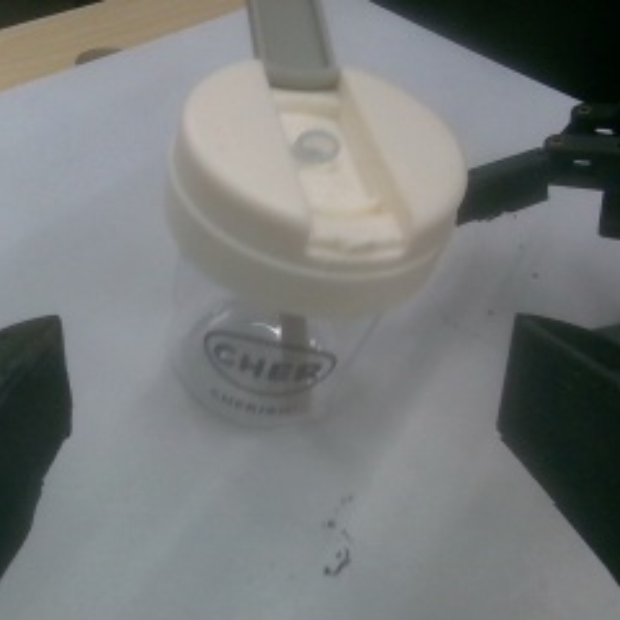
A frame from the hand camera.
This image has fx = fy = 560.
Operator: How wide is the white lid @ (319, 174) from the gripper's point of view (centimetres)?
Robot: about 7.2cm
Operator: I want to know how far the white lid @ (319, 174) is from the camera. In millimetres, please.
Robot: about 142mm
